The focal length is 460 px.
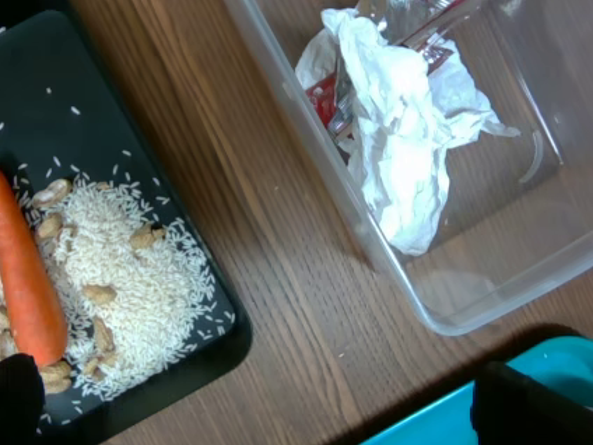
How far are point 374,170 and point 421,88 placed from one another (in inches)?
2.06

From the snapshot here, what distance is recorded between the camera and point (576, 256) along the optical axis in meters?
0.242

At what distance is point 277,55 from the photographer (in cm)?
21.5

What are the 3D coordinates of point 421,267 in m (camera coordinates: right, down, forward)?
(0.089, 0.033, 0.335)

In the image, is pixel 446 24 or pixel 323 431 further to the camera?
pixel 323 431

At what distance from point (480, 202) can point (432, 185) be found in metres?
0.048

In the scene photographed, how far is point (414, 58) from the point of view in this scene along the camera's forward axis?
244mm

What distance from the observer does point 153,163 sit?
295 mm

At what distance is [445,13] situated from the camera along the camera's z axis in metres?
0.307

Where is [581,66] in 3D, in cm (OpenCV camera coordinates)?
(17.8, -9.8, 29.8)

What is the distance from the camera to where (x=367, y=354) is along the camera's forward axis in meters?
0.333

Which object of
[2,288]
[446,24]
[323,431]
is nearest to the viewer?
[2,288]

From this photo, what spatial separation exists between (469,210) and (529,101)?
0.291ft

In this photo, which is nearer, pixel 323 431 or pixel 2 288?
pixel 2 288

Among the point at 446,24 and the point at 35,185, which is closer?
the point at 35,185

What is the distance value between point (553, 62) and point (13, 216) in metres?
0.367

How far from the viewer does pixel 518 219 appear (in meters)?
0.344

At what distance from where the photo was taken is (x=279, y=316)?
321 millimetres

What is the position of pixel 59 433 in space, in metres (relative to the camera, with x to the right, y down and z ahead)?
(-0.163, 0.145, 0.299)

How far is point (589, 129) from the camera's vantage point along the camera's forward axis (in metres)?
0.321

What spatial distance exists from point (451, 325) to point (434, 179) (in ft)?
0.376

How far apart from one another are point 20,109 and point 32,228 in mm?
78

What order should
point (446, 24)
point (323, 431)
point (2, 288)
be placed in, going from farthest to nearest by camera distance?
point (323, 431) > point (446, 24) > point (2, 288)
